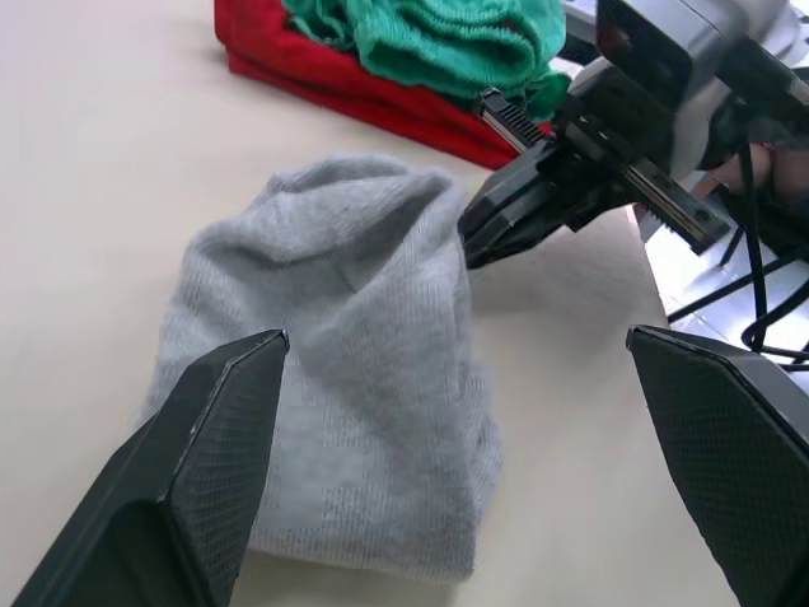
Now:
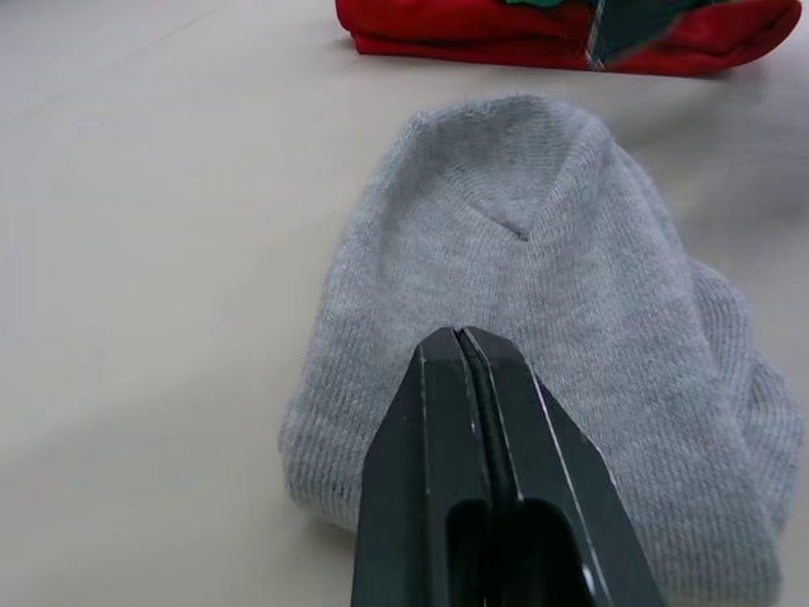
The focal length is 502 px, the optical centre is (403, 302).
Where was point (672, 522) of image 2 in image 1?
[400, 519]
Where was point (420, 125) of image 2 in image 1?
[277, 196]
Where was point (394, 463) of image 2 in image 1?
on the gripper
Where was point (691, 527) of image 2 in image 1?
[410, 522]
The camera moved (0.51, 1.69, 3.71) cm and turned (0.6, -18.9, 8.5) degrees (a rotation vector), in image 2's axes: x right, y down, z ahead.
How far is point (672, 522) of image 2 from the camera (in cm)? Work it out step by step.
In image 1: (400, 519)
Lens distortion: small
Corrected for the turn = (400, 519) rotated by (-0.6, 18.9, -8.5) degrees = (607, 525)
Disparity in x = 607 - 672 = -65 px
Pixels from centre = 607 - 403 = 204 px
Depth = (focal length · move right - pixels from centre · move ahead) / disparity = (502 · 0.51 - 204 · 3.71) / (-65) = (256.02 - 756.84) / (-65) = -500.82 / (-65) = 7.7 cm
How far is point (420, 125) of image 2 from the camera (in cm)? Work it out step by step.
In image 1: (277, 196)
Lens distortion: small
Corrected for the turn = (277, 196) rotated by (-0.6, 18.9, -8.5) degrees = (431, 212)
Disparity in y = 212 - 125 = 87 px
Pixels from centre = 212 - 302 = -90 px
Depth = (focal length · move down - pixels from centre · move ahead) / disparity = (502 · 1.69 - (-90) · 3.71) / 87 = (848.38 - (-333.9)) / 87 = 1182.28 / 87 = 13.6 cm
